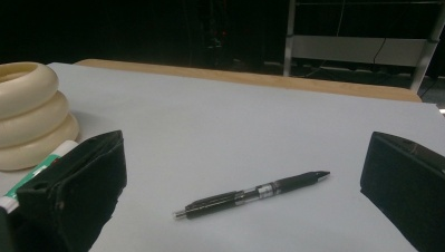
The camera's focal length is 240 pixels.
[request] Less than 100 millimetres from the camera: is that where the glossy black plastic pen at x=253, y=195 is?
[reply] No.
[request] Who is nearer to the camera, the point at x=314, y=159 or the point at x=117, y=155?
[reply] The point at x=117, y=155.
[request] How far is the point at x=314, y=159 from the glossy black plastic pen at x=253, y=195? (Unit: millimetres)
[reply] 85 millimetres.
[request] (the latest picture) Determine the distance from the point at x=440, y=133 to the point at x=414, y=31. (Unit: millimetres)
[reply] 1718 millimetres.
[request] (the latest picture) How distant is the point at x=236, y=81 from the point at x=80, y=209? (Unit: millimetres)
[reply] 449 millimetres.
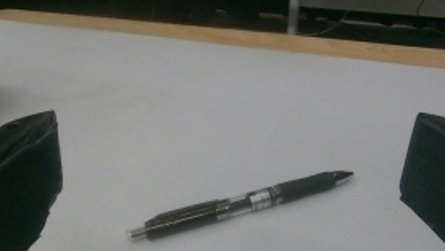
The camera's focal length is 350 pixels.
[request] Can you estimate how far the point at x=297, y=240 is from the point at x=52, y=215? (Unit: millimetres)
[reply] 154 millimetres.
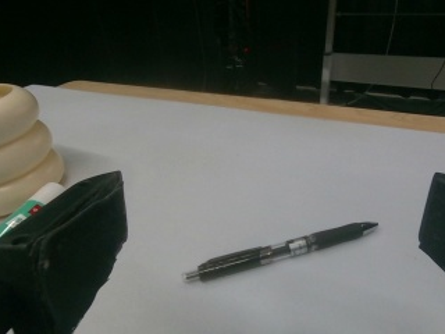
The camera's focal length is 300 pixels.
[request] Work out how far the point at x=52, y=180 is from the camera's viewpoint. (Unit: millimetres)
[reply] 304 millimetres.
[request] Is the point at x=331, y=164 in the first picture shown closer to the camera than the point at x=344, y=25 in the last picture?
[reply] Yes.
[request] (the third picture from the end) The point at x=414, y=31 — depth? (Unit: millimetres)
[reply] 1559 millimetres.
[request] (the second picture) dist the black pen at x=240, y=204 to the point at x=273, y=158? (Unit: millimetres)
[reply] 57 millimetres.
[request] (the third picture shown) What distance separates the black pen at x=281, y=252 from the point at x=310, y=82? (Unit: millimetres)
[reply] 1798 millimetres.
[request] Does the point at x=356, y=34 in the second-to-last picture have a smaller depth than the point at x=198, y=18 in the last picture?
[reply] No.
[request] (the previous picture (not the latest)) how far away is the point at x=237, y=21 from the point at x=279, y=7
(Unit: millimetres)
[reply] 244 millimetres.
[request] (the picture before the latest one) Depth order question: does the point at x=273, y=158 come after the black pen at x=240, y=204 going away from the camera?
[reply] Yes.
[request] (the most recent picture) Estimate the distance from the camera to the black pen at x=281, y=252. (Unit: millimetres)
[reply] 211 millimetres.
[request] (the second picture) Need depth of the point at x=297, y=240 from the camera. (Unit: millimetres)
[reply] 207 millimetres.
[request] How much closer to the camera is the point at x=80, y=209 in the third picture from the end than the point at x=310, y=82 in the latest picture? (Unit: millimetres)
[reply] 1775 millimetres.
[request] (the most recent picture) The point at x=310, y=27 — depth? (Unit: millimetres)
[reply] 1661 millimetres.
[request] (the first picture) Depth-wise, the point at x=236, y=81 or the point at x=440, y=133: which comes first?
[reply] The point at x=440, y=133.
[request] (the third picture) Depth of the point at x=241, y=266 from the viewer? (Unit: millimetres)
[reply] 207 millimetres.
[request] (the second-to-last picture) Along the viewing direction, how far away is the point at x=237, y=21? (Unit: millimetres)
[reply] 1968 millimetres.
